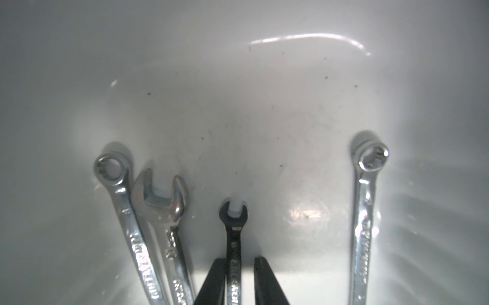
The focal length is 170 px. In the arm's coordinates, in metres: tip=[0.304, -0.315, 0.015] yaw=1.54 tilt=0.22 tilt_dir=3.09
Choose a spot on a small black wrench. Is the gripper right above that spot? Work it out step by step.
Small black wrench: pixel (234, 238)
Spot straight below the gripper: (239, 260)
Gap right in the picture ≈ -0.003 m
Gap up in the picture ≈ 0.017 m
Picture right, in the arm's axes = (cos(yaw), sin(yaw)) = (cos(1.54), sin(1.54)) = (0.031, 1.000)
Picture up, in the arm's axes = (-sin(yaw), cos(yaw)) = (-1.000, 0.031)
Move = gap right · picture right + gap up · picture up = -0.003 · (0.031, 1.000) + 0.017 · (-1.000, 0.031) = (-0.017, -0.002) m
Target = tip + move = (0.304, -0.315) + (-0.017, -0.002) = (0.287, -0.317) m
Length of the move = √((-0.017)² + (-0.002)²) = 0.017 m
Lined up (within 0.02 m)? 0.017 < 0.02, so yes
